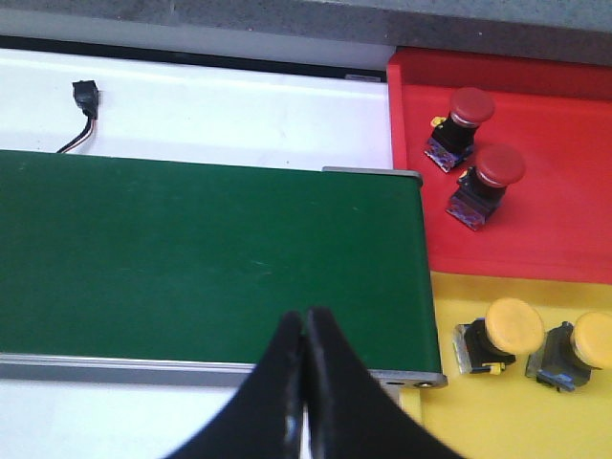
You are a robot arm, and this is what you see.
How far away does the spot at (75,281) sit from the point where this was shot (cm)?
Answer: Approx. 30.5 centimeters.
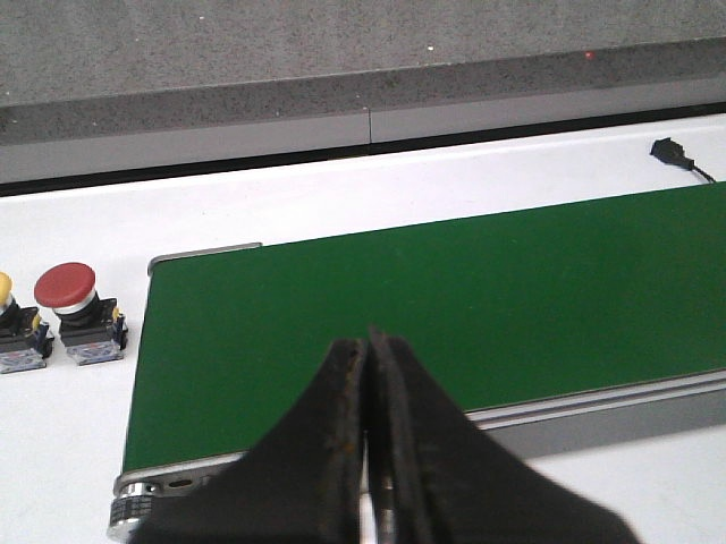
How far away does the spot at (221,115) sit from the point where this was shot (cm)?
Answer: Approx. 52.8 centimeters.
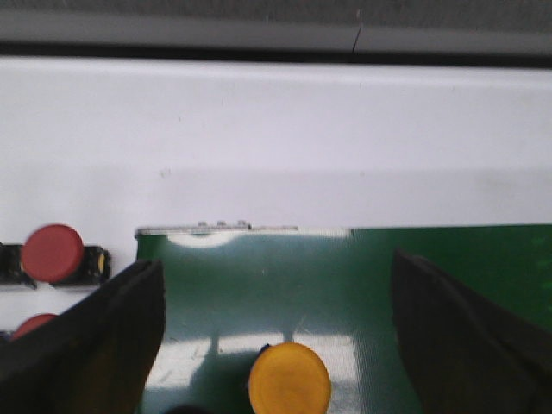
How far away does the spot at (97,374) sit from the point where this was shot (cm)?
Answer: Approx. 7.7 centimeters.
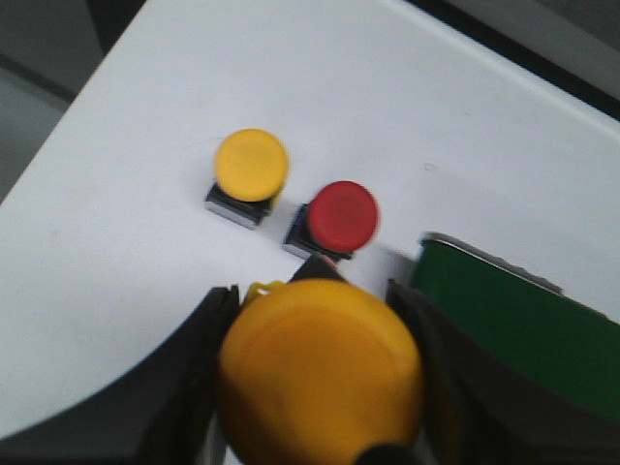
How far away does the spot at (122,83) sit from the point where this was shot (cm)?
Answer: Approx. 30.7 centimeters.
